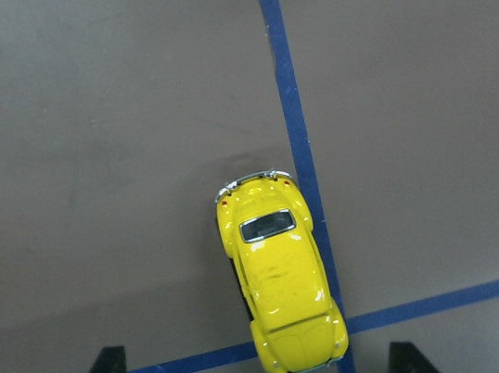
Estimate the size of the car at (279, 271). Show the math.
True span ≈ 10.2 cm
Opposite edges: (249, 175), (311, 369)
Span in pixels = √((311 - 249)² + (369 - 175)²) = 204 px
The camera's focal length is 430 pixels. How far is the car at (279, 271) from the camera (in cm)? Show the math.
Distance = focal length · true span / span in pixels = 430 · 10.2 / 204 = 21.5 cm
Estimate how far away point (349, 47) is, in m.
0.22
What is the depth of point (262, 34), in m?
0.22
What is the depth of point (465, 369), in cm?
25.1
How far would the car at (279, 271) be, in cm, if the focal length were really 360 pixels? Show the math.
Distance = focal length · true span / span in pixels = 360 · 10.2 / 204 = 18.0 cm
